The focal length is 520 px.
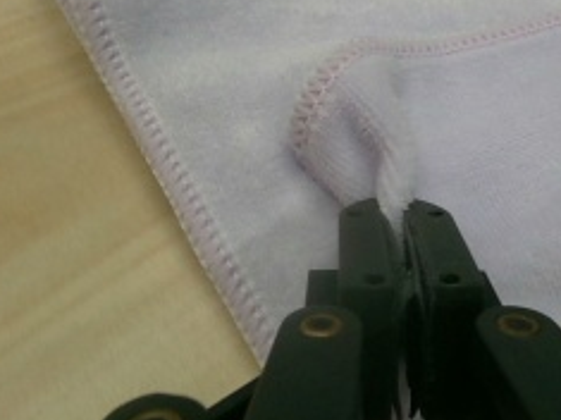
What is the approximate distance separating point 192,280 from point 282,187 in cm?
2.8

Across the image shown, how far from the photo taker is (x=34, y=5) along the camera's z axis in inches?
6.03

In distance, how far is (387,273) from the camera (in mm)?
78

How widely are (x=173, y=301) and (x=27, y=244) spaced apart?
4.4cm

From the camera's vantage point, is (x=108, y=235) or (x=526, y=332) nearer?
(x=526, y=332)

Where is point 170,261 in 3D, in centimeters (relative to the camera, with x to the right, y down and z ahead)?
(-2.2, 1.1, 11.2)

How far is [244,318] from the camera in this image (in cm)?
10.1

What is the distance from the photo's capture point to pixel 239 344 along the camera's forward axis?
0.345 ft

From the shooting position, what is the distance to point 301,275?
0.106 meters

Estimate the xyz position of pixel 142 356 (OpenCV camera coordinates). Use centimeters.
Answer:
(-3.1, 3.3, 12.0)

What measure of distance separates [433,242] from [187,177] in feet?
0.170

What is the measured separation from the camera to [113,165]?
121 mm

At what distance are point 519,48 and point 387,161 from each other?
8.1 cm

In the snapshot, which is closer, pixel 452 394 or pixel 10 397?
pixel 452 394

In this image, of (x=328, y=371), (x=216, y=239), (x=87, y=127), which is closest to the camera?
(x=328, y=371)

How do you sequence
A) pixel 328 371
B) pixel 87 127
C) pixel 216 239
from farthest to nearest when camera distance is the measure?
pixel 87 127 → pixel 216 239 → pixel 328 371

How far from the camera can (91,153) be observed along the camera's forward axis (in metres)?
0.122

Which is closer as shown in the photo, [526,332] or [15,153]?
[526,332]

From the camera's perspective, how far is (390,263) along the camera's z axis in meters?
0.081

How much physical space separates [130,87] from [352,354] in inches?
3.19

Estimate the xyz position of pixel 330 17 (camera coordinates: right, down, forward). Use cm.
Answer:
(1.5, -5.5, 14.8)

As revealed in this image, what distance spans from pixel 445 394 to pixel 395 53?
0.097m

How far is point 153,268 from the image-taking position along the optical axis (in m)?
0.110
